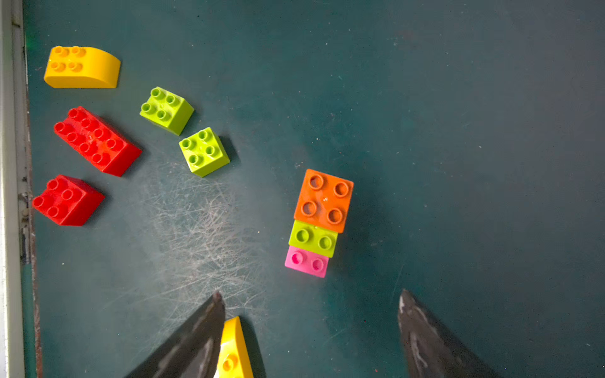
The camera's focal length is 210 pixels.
Would the gripper, opening to 70 millimetres, be too small for the orange square?
1. Yes 2. No
2. No
Which way across the photo must the yellow brick at (78, 67) be dragged so that it reaches the orange square? Choose right or left.
1. left 2. right
2. right
To get to the yellow brick at (78, 67), which way along the depth axis does the orange square move, closer to the camera or farther from it?
1. closer 2. farther
2. farther
